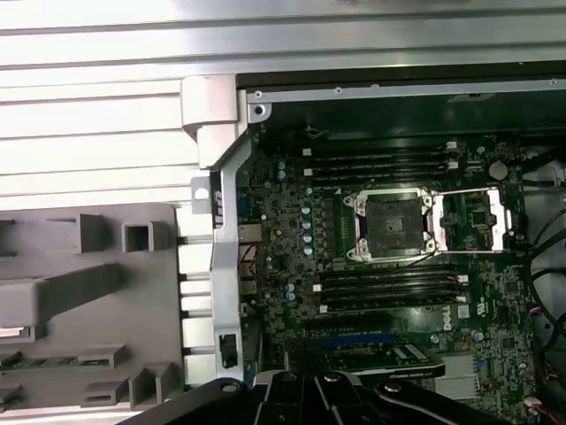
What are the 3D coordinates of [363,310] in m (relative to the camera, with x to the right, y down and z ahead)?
(0.085, 0.097, 0.361)

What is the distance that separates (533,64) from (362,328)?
0.266 meters

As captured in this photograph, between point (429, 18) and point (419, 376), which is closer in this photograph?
point (419, 376)

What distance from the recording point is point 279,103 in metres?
0.217

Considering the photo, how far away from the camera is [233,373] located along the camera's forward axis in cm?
20.9

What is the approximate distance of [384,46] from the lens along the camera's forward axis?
0.389 metres

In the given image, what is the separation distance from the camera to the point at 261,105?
0.712 feet

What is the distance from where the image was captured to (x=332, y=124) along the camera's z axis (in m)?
0.299

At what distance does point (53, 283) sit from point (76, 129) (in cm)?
19.9

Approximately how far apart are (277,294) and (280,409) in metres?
0.274

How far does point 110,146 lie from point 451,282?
390mm

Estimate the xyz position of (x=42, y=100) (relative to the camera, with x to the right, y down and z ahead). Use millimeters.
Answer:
(-263, -127, 382)

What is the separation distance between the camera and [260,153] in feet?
1.201

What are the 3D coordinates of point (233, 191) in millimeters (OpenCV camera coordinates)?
(-31, -16, 227)

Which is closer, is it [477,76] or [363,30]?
[477,76]

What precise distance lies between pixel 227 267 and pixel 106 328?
23.7 cm

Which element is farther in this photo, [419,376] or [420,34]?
[420,34]

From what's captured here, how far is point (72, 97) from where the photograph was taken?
0.382 meters

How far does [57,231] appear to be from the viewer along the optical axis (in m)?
0.371

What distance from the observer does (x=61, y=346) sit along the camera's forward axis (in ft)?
1.204

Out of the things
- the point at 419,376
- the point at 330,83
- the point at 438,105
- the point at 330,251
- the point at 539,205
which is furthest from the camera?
the point at 539,205

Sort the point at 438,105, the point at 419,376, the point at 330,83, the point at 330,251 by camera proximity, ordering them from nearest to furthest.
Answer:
the point at 330,83, the point at 438,105, the point at 419,376, the point at 330,251

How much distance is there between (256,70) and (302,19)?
0.077m
